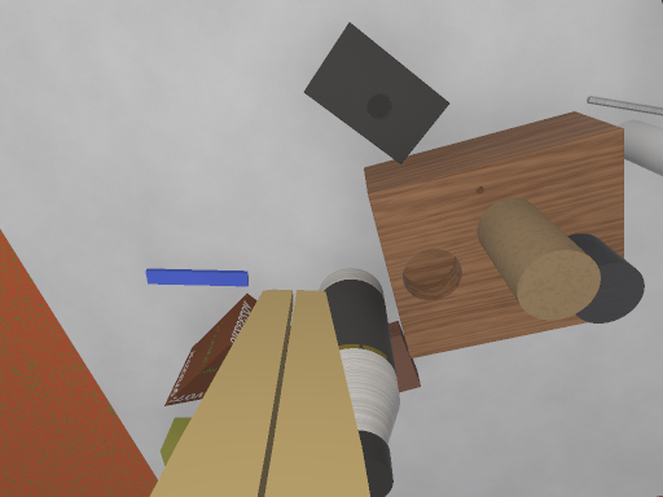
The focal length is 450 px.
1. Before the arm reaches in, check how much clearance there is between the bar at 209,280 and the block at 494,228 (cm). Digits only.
9
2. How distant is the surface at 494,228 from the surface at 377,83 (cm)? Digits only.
9
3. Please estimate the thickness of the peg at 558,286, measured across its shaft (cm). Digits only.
3
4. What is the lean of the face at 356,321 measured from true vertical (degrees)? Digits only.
0
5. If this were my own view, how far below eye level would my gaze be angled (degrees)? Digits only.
64
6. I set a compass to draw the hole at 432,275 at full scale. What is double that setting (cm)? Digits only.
3
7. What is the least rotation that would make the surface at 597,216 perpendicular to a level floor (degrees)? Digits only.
90
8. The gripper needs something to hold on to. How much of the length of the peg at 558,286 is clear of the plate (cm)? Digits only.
6
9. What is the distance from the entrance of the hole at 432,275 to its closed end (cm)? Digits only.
2
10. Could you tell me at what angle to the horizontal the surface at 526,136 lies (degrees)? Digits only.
90
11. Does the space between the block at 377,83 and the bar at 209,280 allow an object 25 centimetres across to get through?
No.
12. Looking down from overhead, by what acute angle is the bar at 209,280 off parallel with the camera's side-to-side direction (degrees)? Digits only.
1
